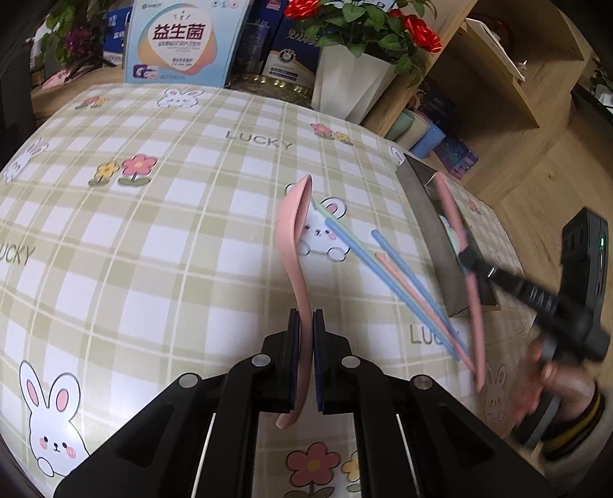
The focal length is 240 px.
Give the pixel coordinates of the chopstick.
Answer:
(454, 215)

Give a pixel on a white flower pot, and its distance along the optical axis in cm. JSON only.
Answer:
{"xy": [353, 81], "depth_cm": 35.6}

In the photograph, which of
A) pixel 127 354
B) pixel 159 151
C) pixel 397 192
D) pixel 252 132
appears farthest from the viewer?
pixel 397 192

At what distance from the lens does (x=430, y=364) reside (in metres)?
0.198

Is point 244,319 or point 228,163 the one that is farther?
point 228,163

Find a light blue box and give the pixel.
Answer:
(180, 42)

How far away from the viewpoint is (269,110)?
35.4cm

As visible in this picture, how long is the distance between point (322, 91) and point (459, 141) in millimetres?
511

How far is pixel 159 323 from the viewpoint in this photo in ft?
0.447

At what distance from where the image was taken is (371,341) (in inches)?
7.50

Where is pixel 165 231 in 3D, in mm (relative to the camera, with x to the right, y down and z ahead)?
(-118, -20, 174)

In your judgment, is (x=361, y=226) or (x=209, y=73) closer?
(x=361, y=226)

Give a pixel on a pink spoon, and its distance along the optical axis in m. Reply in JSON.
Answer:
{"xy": [293, 234], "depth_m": 0.122}

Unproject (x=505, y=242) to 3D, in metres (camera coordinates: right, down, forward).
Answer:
(0.596, -0.037, 0.512)

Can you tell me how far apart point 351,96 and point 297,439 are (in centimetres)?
52.8

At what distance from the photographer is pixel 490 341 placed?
0.254m

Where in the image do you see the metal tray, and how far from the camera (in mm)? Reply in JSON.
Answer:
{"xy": [429, 215], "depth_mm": 298}

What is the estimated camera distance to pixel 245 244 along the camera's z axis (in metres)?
0.197

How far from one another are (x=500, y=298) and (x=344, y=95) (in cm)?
50.1

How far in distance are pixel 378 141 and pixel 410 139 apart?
0.525 ft

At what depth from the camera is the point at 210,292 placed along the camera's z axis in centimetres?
16.4

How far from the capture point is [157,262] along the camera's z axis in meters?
0.158
